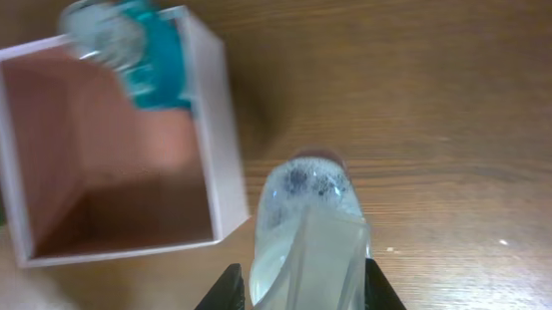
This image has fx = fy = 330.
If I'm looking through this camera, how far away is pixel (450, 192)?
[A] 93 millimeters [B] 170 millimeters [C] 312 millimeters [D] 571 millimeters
[C] 312 millimeters
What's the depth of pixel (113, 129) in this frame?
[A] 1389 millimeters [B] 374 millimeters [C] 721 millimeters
[B] 374 millimeters
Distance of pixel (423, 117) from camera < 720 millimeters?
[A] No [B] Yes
[B] Yes
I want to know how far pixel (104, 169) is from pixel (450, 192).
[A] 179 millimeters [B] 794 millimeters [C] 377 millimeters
[C] 377 millimeters
